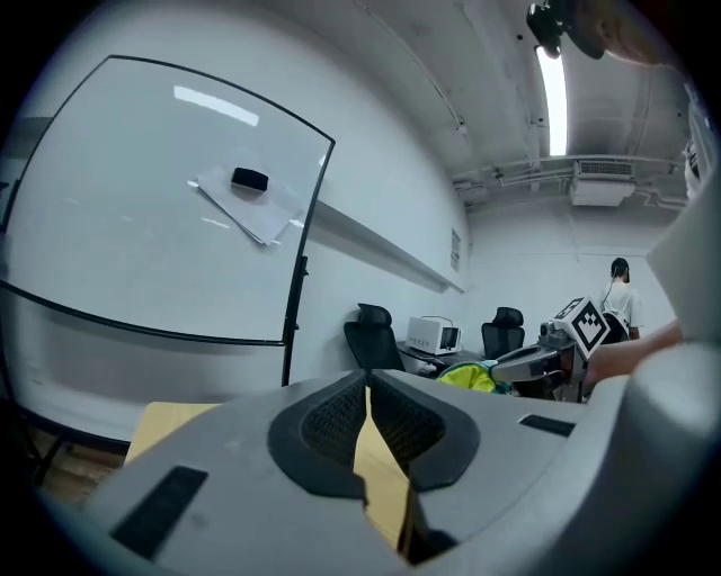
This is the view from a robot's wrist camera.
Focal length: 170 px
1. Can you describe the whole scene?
A gripper is in the foreground of a white-walled room, with a large whiteboard on a stand to the left. Black office chairs and a white appliance on a dark table are further back. A person with dark hair and a white top stands at the far right, and part of someone closer is visible along the right edge.
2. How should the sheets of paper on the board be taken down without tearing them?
Lift off the black object first
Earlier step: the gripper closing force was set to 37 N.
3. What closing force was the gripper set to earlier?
37 N
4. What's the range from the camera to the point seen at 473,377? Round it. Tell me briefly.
22 cm.
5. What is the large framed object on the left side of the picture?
A whiteboard
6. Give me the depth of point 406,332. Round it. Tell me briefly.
Roughly 163 cm.
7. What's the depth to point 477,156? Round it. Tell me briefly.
165 cm from the camera.
